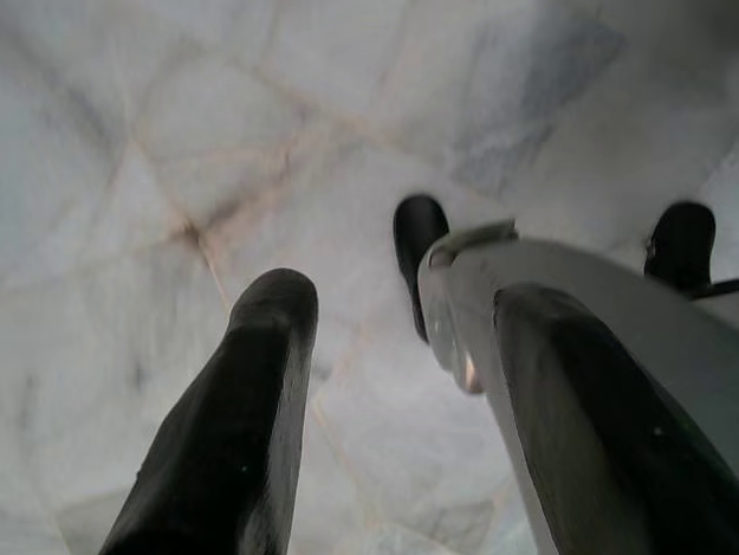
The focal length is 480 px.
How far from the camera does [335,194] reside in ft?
1.99

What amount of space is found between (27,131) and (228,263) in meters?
0.30

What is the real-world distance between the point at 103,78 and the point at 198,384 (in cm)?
66.6

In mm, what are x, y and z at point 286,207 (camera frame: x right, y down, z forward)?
(-105, -88, 611)

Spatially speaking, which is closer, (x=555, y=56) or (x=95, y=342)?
(x=555, y=56)

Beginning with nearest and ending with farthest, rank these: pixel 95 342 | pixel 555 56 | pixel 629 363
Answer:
pixel 629 363 → pixel 555 56 → pixel 95 342

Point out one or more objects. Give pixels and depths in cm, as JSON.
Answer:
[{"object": "marble floor", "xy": [166, 168], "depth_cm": 60.8}]

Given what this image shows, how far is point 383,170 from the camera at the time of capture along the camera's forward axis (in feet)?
1.97

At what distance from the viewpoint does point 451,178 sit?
1.971 feet

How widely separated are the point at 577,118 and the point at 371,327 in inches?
14.41

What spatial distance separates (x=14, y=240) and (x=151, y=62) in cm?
29.9

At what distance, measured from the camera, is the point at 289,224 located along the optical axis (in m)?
0.61

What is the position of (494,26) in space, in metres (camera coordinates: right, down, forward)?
(0.150, -0.301, 0.571)

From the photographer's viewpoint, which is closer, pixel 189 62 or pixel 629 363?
pixel 629 363

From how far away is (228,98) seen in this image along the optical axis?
59.2 cm

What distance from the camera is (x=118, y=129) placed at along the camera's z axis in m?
0.60

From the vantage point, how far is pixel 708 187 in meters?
0.60

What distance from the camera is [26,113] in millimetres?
604
